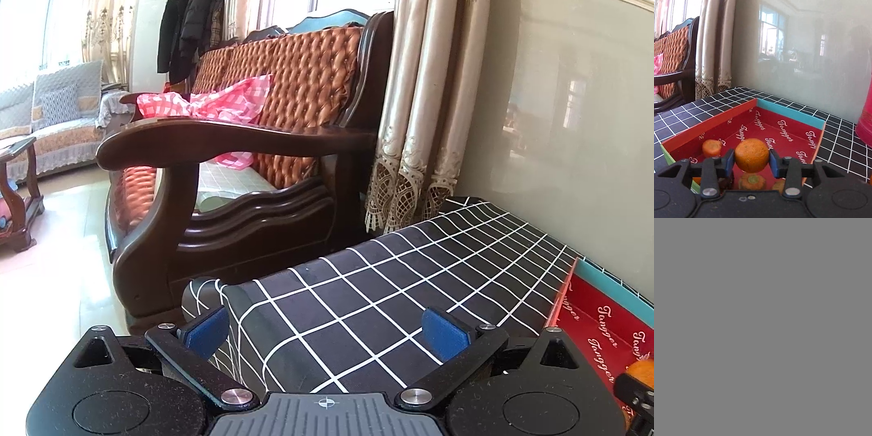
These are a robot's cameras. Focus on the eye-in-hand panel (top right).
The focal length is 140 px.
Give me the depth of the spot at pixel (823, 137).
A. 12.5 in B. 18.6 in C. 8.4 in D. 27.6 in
A. 12.5 in
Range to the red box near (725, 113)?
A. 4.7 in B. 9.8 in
B. 9.8 in
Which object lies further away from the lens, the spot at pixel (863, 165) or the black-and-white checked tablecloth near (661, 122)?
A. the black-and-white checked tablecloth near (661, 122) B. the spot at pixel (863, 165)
A. the black-and-white checked tablecloth near (661, 122)
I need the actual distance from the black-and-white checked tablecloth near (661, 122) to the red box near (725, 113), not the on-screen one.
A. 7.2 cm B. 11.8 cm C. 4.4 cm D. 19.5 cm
D. 19.5 cm
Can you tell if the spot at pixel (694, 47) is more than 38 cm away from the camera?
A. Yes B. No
A. Yes
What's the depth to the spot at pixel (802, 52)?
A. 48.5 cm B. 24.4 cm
A. 48.5 cm
